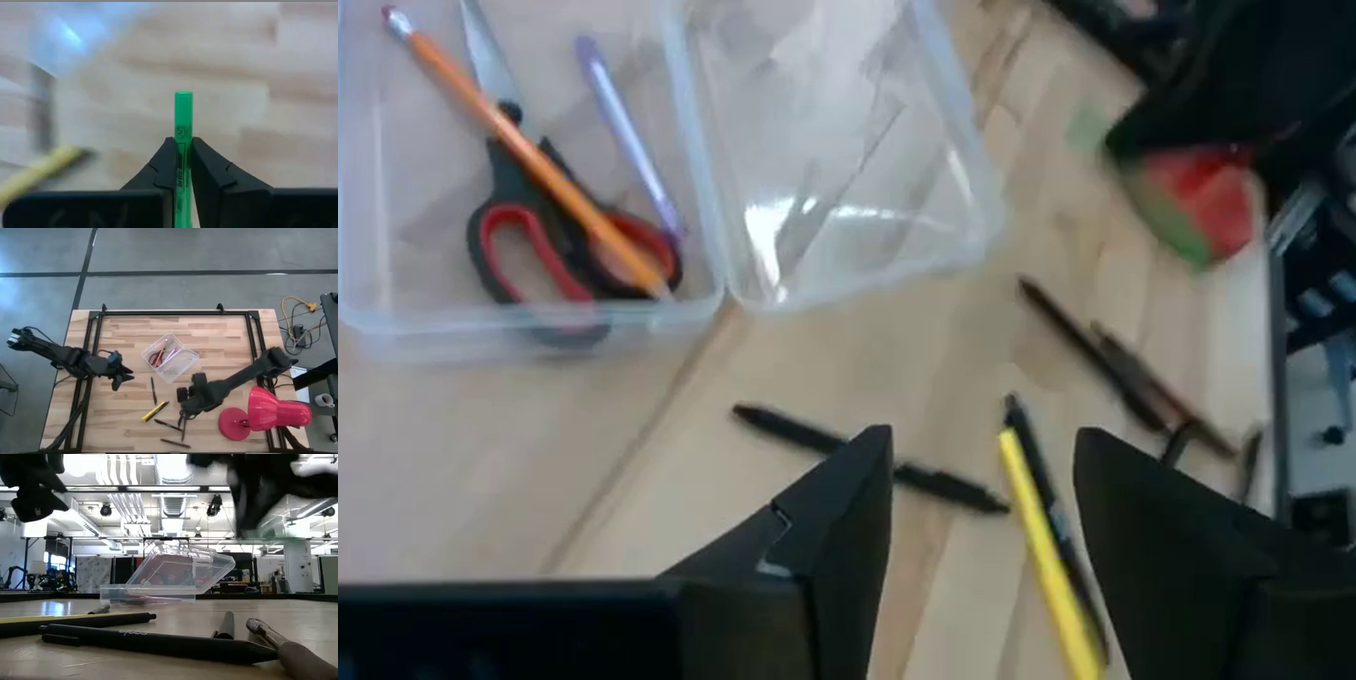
> Relative to where the hand is now, is the orange pencil at (529, 153) left or right?
Left
> in the cam frame, jaws up or down toward the orange pencil at (529, 153)
Up
> What's the along-axis gap between the gripper tips and the orange pencil at (529, 153), in inches?
6.8 inches
